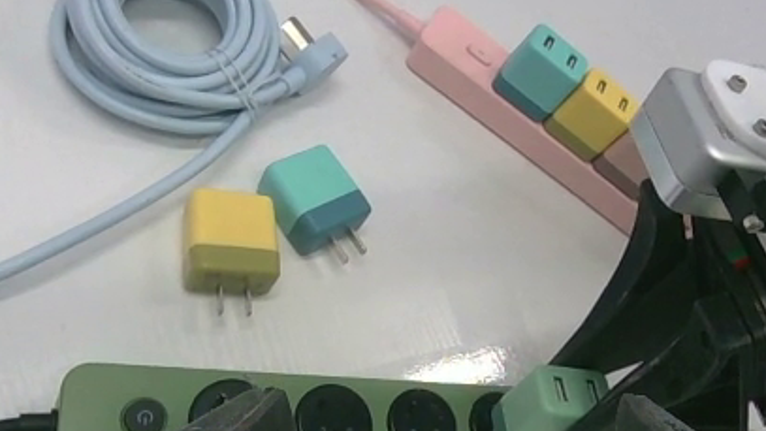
<question>Viewed in portrait after a clockwise quarter-turn, does the teal adapter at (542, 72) lie toward the bottom or top?</question>
<answer>bottom</answer>
<question>To help a person at the camera spot the teal adapter, should I tell them it's right or left of the plug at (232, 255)?</question>
<answer>right</answer>
<question>If a curtain were drawn across the photo starting from the left edge, would the plug be hidden before the centre is?</question>
<answer>yes</answer>
<question>Plotting raw top-origin pixel (x, y) centers on a standard y-up chart, which point sits nearer the chart's bottom, the teal adapter or the plug?</question>
<answer>the teal adapter</answer>
